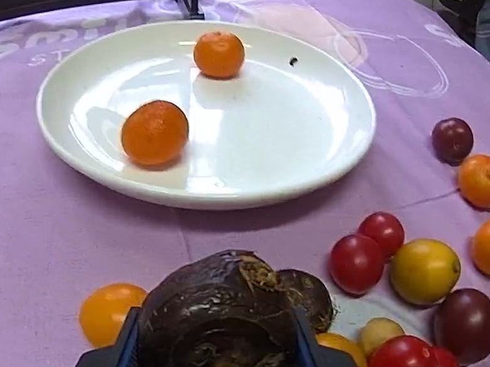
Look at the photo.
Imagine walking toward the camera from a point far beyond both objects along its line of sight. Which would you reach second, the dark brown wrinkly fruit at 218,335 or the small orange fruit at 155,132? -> the dark brown wrinkly fruit
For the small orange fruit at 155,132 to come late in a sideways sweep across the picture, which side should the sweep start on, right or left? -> right
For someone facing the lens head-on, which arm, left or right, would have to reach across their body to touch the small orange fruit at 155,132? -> left
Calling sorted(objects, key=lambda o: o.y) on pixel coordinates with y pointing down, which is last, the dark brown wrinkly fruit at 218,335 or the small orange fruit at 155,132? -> the dark brown wrinkly fruit
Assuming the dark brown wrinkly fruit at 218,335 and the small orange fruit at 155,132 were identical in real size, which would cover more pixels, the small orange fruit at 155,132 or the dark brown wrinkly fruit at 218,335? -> the dark brown wrinkly fruit
